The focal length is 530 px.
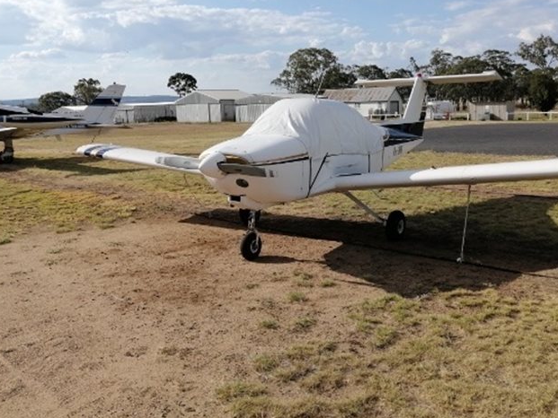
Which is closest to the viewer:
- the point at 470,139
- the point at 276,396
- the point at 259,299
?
the point at 276,396

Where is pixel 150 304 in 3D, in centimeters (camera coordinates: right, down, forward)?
(-149, 111, 631)

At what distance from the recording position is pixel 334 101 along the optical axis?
354 inches

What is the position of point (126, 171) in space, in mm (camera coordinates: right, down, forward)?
(-5193, -1279, 18362)

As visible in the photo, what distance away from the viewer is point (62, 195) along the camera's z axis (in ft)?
46.6

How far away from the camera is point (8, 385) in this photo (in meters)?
4.60

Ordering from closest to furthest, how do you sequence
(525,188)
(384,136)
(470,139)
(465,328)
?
1. (465,328)
2. (384,136)
3. (525,188)
4. (470,139)

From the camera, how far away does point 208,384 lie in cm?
443

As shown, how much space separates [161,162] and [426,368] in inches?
295

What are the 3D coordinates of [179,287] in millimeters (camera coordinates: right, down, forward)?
(-1263, 997, 6879)

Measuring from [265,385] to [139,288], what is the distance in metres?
3.05

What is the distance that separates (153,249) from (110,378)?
14.0ft

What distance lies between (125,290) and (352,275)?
2928mm

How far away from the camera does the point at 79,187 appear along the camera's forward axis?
15532 mm

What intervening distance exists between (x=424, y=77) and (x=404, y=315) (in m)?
8.24

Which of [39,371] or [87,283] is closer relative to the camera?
[39,371]

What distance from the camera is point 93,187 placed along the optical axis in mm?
15307

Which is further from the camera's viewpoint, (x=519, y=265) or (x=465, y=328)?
(x=519, y=265)

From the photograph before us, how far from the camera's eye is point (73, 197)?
1377cm

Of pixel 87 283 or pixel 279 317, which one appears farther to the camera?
pixel 87 283

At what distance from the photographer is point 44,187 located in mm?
15708

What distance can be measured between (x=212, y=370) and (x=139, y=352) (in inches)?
33.2

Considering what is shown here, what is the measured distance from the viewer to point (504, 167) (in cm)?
726
